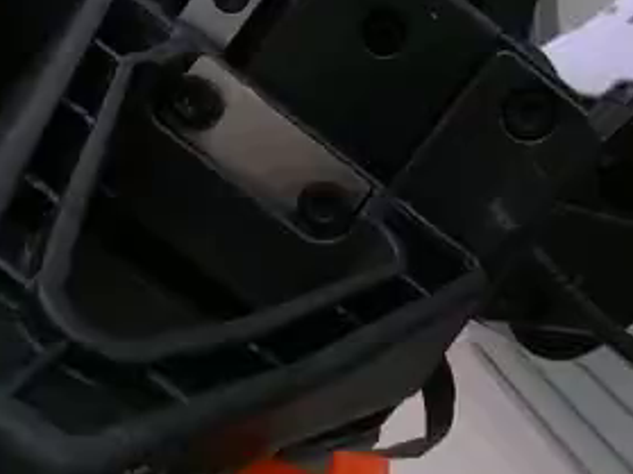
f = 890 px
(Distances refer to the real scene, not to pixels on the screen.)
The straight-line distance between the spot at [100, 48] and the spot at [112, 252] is 0.026 m.
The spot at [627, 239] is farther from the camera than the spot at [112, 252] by 0.116 m.
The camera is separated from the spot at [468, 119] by 0.128 m.
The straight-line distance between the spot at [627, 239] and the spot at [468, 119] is 0.123 m.
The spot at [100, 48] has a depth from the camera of 0.107 m.
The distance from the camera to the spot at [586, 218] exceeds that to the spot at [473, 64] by 0.091 m.
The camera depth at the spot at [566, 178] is 0.126 m.
